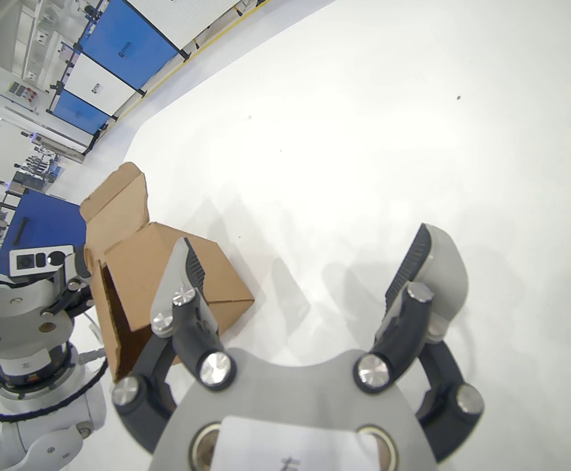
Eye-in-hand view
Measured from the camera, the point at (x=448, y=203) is 5.8 in away.
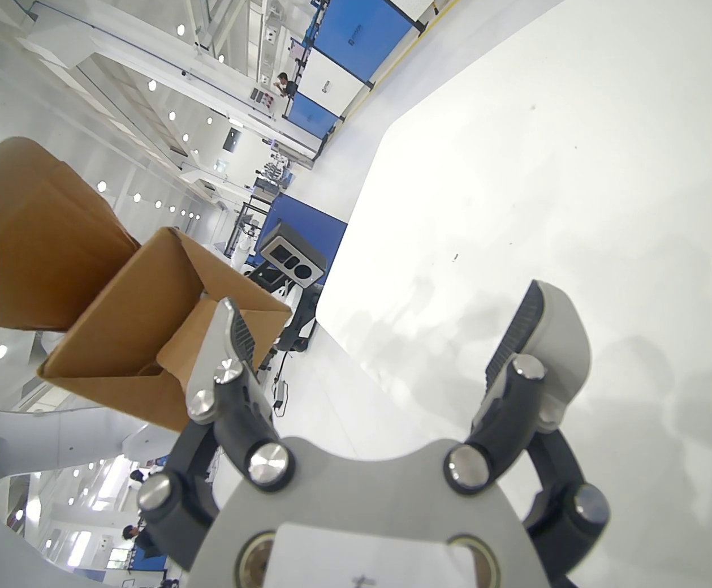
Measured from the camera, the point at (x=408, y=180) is 21.4 in away.
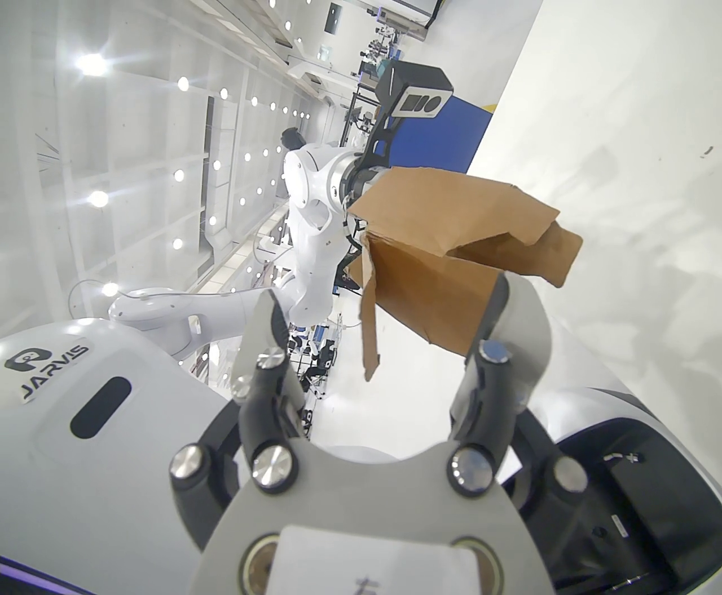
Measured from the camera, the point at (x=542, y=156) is 16.7 in away.
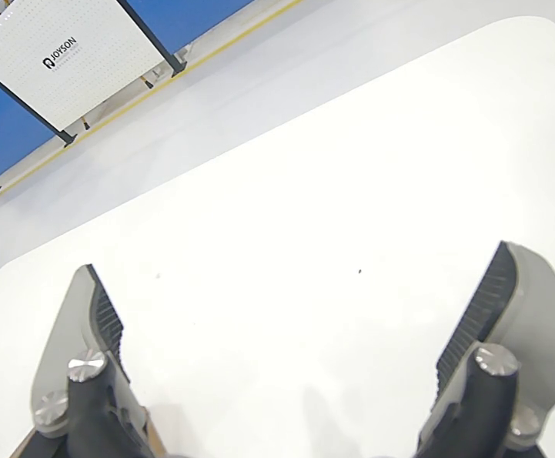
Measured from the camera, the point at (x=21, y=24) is 117.8 in away.
